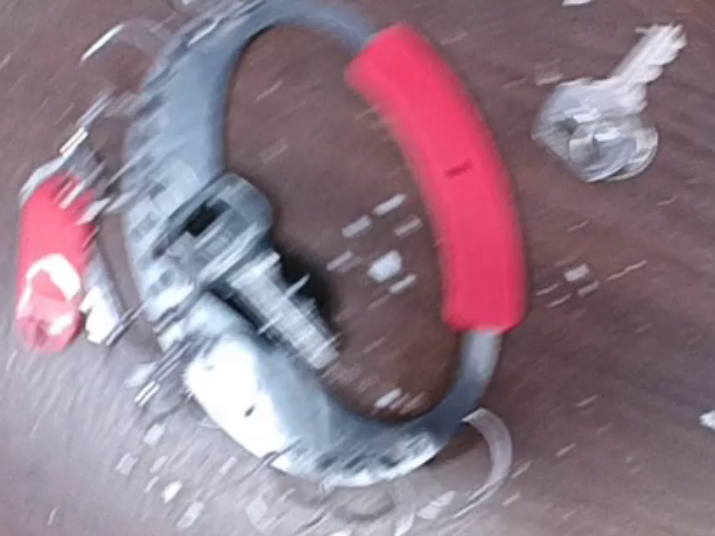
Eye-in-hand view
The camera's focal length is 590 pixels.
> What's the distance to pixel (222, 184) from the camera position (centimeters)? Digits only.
15.0
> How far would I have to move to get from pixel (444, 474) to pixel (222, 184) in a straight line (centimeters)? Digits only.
9.5
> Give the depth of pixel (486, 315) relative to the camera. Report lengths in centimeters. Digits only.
14.7
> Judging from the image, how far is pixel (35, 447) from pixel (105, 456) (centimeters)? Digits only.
2.5
